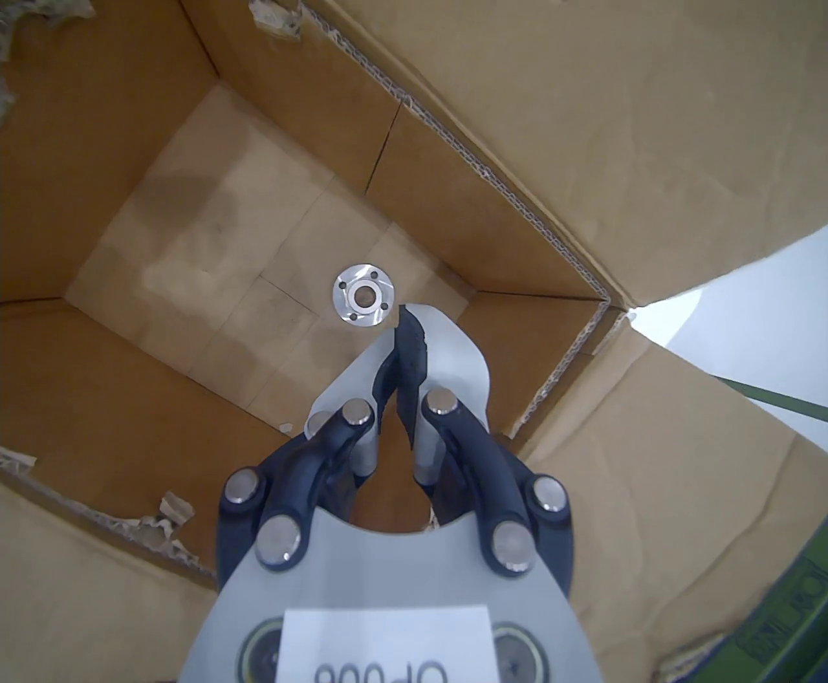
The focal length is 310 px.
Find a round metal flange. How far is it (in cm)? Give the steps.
Location: (363, 290)
Edges: (363, 264), (363, 326)
Span in pixels = 326 - 264 = 62 px
Actual span ≈ 5.6 cm
Depth = focal length · actual span / span in pixels = 310 · 5.6 / 62 = 28.0 cm
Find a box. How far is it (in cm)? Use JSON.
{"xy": [587, 162], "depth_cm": 11.7}
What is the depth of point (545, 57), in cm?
9.8
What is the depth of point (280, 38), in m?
0.13
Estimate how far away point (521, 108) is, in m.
0.11
